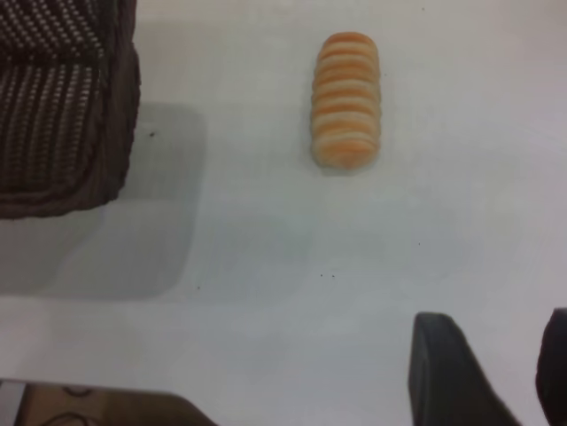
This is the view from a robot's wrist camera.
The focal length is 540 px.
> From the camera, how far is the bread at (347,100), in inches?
~18.5 in
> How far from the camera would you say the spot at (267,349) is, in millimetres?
~437 mm
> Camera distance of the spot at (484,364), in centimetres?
~41.4 cm
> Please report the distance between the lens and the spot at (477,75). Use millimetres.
~538 mm
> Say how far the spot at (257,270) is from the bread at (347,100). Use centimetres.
~16.8 cm
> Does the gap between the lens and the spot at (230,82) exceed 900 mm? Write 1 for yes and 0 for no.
0
